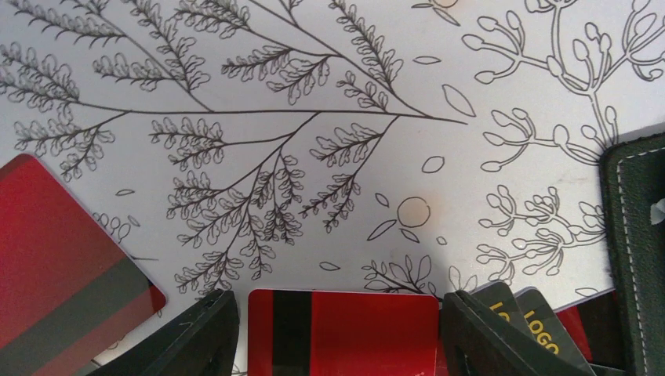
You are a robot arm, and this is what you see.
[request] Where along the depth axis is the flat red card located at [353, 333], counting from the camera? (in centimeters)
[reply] Roughly 9.7 cm from the viewpoint.
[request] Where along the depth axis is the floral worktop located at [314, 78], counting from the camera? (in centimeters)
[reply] Roughly 8.4 cm from the viewpoint.
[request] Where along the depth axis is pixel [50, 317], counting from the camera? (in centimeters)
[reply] Roughly 9.5 cm from the viewpoint.
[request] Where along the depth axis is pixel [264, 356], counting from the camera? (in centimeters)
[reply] Roughly 9.8 cm from the viewpoint.
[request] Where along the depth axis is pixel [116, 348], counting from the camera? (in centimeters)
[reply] Roughly 9.9 cm from the viewpoint.
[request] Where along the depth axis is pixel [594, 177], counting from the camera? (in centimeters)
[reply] Roughly 9.2 cm from the viewpoint.
